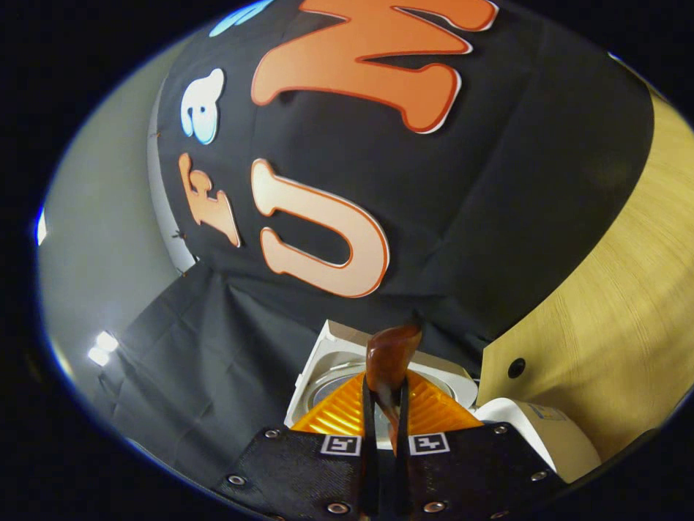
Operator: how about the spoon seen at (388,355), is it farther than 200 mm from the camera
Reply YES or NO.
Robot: NO.
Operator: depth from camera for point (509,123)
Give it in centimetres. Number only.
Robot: 19.7
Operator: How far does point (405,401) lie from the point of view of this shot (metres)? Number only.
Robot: 0.089
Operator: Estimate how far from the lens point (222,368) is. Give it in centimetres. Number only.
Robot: 66.2
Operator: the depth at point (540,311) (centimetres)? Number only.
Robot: 35.1
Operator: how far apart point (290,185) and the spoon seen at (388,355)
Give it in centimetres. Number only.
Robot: 38.0
